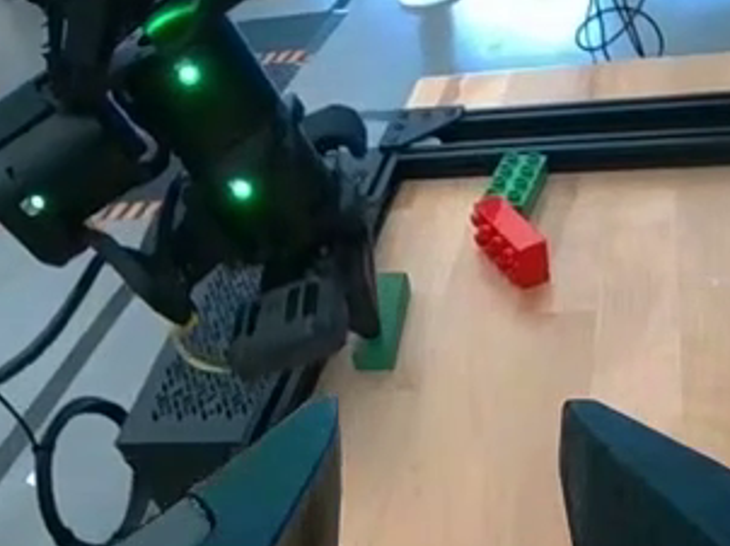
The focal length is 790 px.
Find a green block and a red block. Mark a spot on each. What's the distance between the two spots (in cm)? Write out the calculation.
Green block: at (373, 358), depth: about 46.3 cm
Red block: at (508, 240), depth: about 48.4 cm
Offset across the image: about 11.0 cm
Depth offset = 48.4 - 46.3 = 2.1 cm
Distance = sqrt(offset across the image^2 + depth offset^2) = sqrt(11.0^2 + 2.1^2) = 11.2 cm
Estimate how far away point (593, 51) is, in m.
2.599
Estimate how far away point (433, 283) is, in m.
0.516
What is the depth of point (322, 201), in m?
0.386
